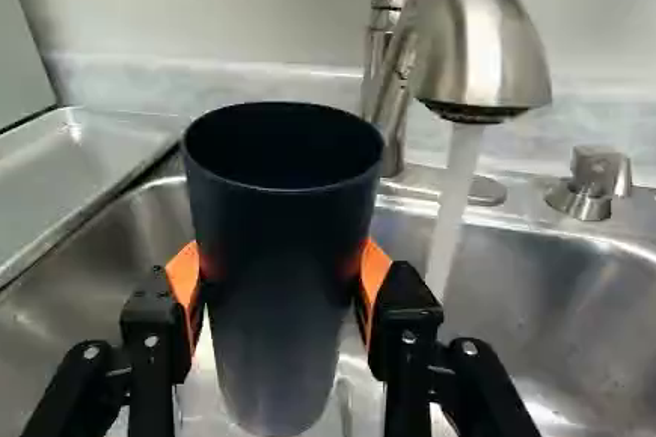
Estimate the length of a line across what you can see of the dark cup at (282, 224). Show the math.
Real span: about 16.5 cm
Edges: (282, 103), (282, 436)
Span in pixels = 436 - 103 = 333 px
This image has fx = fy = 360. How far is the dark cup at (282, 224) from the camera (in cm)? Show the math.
Distance from the camera = focal length * real span / span in pixels = 360 * 16.5 / 333 = 17.8 cm
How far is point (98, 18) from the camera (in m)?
0.514
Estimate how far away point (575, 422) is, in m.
0.347
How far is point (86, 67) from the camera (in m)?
0.537
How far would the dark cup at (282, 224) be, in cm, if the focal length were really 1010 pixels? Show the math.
Distance from the camera = focal length * real span / span in pixels = 1010 * 16.5 / 333 = 50.0 cm
